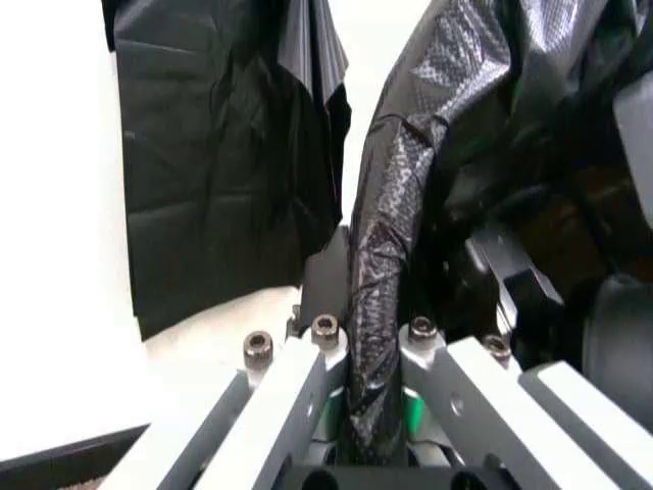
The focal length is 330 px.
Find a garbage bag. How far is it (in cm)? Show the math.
Position in the image: (235, 106)
Edges: (124, 169), (342, 155)
Size in the image = √((342 − 124)² + (169 − 155)²) = 218 px
Real size ≈ 21.9 cm
Depth = focal length × real size ÷ size in the image = 330 × 21.9 ÷ 218 = 33.2 cm
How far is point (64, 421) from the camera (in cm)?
41.3
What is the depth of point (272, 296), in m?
0.501
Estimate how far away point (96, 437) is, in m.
0.440
